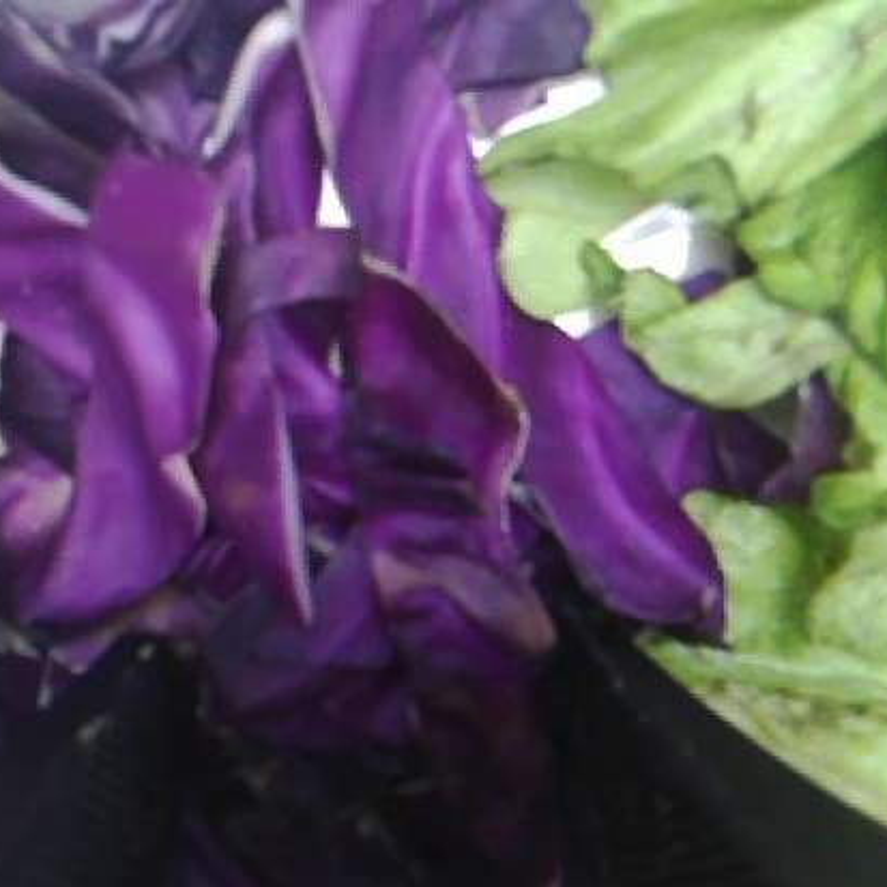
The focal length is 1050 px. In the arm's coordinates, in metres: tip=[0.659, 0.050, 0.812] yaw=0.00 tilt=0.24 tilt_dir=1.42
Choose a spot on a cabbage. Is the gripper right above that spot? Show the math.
Cabbage: pixel (297, 535)
Where the gripper would land: (374, 709)
Gap right in the image ≈ -0.009 m
Gap up in the image ≈ 0.022 m
Image right, in the arm's axes = (cos(yaw), sin(yaw)) = (cos(0.00), sin(0.00)) = (1.000, 0.000)
Image up, in the arm's axes = (-sin(yaw), cos(yaw)) = (0.000, 1.000)
Move = gap right × image right + gap up × image up = -0.009 × (1.000, 0.000) + 0.022 × (0.000, 1.000) = (-0.009, 0.022) m
Goal = tip + move = (0.659, 0.050) + (-0.009, 0.022) = (0.650, 0.072) m
Distance to move = √((-0.009)² + 0.022²) = 0.024 m
Lined up (within 0.02 m)? 0.024 ≥ 0.02, so no
